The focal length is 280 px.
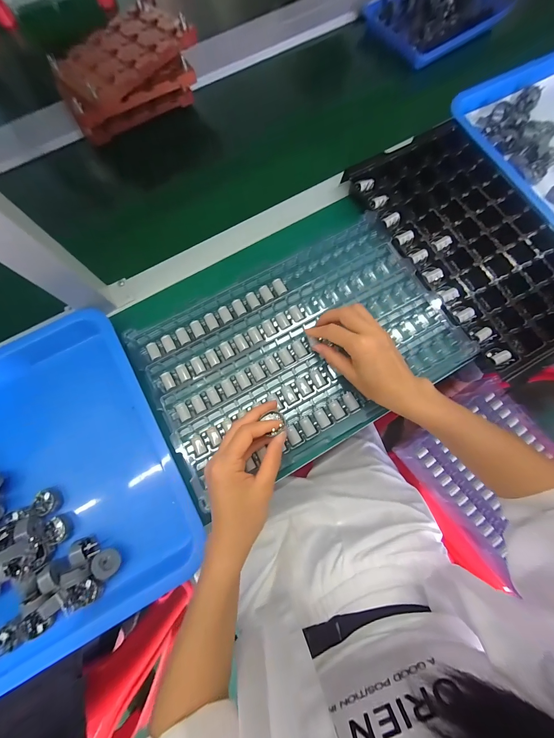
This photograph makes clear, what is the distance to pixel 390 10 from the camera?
0.511 metres

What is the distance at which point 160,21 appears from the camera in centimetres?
42.9

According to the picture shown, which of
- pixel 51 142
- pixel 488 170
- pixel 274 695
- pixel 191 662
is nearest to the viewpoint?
pixel 274 695

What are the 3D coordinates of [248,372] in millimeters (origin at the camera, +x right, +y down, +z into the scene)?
(-35, 5, 342)

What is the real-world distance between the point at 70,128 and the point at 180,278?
362 millimetres

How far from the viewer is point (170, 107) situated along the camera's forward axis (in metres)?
0.462

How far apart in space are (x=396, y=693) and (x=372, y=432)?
0.454 meters

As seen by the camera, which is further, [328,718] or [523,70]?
[523,70]

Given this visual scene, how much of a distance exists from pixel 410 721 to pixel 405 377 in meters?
0.245

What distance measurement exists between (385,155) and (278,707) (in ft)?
1.969

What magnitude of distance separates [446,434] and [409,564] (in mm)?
215

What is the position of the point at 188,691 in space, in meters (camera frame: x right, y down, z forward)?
(-0.074, 0.270, 0.234)

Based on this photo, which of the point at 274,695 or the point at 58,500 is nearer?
the point at 274,695

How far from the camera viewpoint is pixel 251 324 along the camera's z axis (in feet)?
1.185

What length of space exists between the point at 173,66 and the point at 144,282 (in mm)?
346

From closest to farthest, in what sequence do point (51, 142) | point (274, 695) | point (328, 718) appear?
point (328, 718), point (274, 695), point (51, 142)

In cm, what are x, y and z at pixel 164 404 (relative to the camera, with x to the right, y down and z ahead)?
(-13.4, 4.2, 33.1)

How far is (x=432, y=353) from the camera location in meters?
0.349

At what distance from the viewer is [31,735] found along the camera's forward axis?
0.414 metres

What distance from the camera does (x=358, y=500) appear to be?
475 millimetres

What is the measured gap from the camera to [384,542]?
0.385 meters

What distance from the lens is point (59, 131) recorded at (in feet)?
1.534

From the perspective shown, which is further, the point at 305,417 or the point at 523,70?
the point at 523,70
